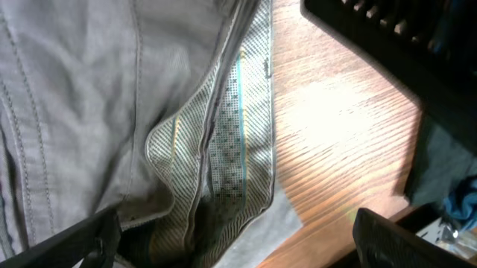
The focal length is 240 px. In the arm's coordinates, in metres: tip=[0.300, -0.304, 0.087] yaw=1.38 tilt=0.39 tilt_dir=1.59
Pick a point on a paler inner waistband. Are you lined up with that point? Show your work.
Paler inner waistband: pixel (223, 149)
Spot straight below the gripper: (192, 140)
Gap right in the image: about 0.024 m
Gap up in the image: about -0.013 m
Image right, in the arm's axes = (cos(yaw), sin(yaw)) = (cos(1.38), sin(1.38)) = (0.190, 0.982)
Image up, in the arm's axes = (-sin(yaw), cos(yaw)) = (-0.982, 0.190)
Move = gap right * image right + gap up * image up = 0.024 * (0.190, 0.982) + (-0.013) * (-0.982, 0.190) = (0.017, 0.021) m
Goal = tip + move = (0.300, -0.304) + (0.017, 0.021) = (0.317, -0.283) m
Distance to move = sqrt(0.017^2 + 0.021^2) = 0.027 m
Lined up (within 0.02 m)? 0.027 >= 0.02, so no
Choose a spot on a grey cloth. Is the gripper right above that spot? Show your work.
Grey cloth: pixel (82, 88)
Spot straight below the gripper: (192, 140)
Gap right in the image: about -0.061 m
Gap up in the image: about 0.039 m
Image right, in the arm's axes = (cos(yaw), sin(yaw)) = (cos(1.38), sin(1.38)) = (0.190, 0.982)
Image up, in the arm's axes = (-sin(yaw), cos(yaw)) = (-0.982, 0.190)
Move = gap right * image right + gap up * image up = -0.061 * (0.190, 0.982) + 0.039 * (-0.982, 0.190) = (-0.050, -0.052) m
Goal = tip + move = (0.300, -0.304) + (-0.050, -0.052) = (0.250, -0.356) m
Distance to move = sqrt((-0.050)^2 + (-0.052)^2) = 0.072 m
Lined up (within 0.02 m)? 0.072 >= 0.02, so no
